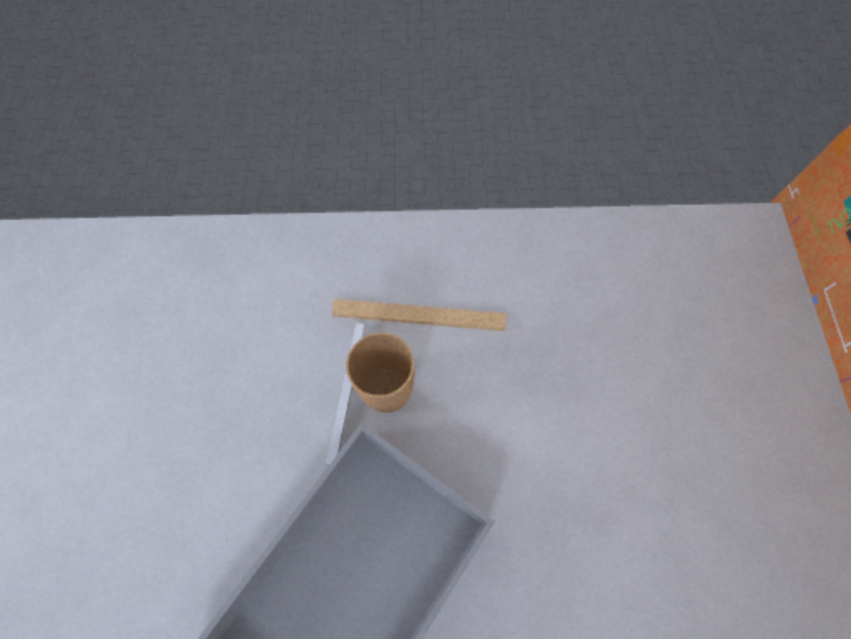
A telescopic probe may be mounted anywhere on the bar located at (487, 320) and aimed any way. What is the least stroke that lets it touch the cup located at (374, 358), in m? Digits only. 0.05
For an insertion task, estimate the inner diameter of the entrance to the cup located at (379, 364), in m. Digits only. 0.06
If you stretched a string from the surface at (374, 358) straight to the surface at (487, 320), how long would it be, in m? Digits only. 0.14
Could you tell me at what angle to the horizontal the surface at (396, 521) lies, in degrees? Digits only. 0
